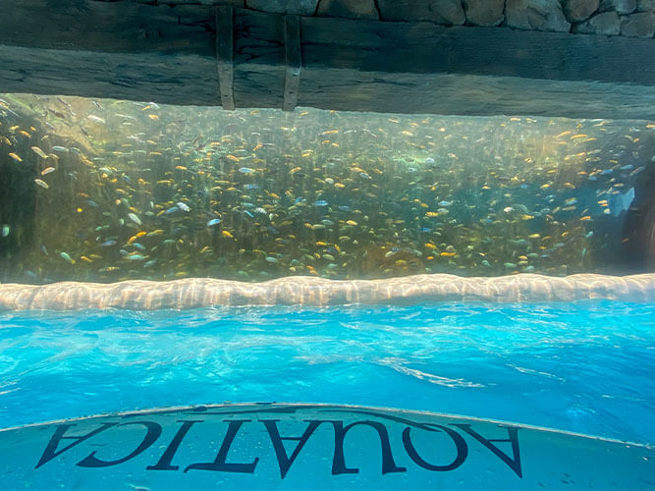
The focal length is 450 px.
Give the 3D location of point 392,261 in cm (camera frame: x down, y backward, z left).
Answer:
(46, -1288, -181)

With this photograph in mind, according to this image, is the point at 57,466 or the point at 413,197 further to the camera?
the point at 413,197

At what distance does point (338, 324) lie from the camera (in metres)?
6.35

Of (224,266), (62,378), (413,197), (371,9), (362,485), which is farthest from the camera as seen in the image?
(413,197)

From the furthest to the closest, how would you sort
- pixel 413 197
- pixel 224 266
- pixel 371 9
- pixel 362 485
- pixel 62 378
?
pixel 413 197 → pixel 224 266 → pixel 62 378 → pixel 371 9 → pixel 362 485

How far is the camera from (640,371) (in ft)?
14.2

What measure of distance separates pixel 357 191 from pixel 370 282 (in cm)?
601

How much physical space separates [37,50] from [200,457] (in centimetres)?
258

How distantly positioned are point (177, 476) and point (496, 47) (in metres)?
3.29

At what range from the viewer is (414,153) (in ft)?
46.4

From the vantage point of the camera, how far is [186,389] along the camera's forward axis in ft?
12.2

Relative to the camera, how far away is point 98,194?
11127 mm

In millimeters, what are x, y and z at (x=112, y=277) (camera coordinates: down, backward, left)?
(801, -11142, 5400)

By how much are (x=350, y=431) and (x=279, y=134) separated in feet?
37.0

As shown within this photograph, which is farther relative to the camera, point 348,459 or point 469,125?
point 469,125

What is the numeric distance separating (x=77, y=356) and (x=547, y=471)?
4344 mm

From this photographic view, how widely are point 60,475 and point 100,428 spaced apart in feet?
1.85

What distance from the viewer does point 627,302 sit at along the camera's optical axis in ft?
25.9

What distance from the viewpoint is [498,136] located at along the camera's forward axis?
14.3 metres

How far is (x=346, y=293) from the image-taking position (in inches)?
295

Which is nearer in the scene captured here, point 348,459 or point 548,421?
point 348,459

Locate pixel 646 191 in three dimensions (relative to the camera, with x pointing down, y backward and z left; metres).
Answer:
(-1.23, -10.76, -7.32)

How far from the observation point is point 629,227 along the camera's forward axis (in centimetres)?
1158
